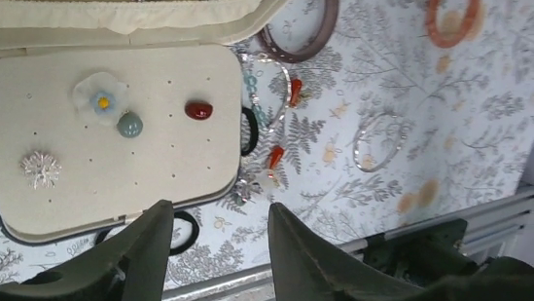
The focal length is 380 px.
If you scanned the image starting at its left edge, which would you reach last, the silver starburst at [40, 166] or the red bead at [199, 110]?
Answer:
the red bead
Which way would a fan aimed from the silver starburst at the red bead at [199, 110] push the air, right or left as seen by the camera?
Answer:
right
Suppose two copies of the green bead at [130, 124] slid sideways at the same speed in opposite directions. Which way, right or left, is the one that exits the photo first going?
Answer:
left
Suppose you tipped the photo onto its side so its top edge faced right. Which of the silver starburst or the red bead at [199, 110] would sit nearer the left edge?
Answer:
the silver starburst
